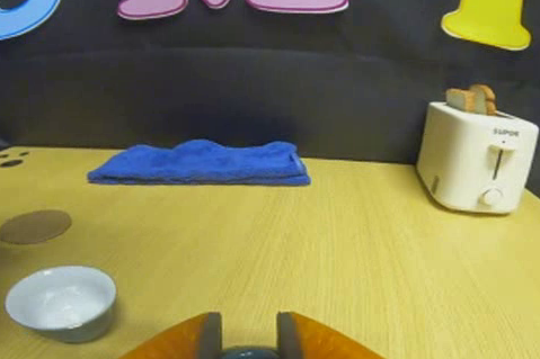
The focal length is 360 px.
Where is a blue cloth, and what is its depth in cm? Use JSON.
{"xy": [196, 163], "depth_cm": 58.3}
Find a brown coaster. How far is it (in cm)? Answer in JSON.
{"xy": [42, 225], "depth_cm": 41.5}
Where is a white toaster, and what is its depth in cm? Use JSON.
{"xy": [477, 146], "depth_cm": 37.9}
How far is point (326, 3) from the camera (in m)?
0.485
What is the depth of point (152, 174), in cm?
54.6
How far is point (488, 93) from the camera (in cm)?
41.5
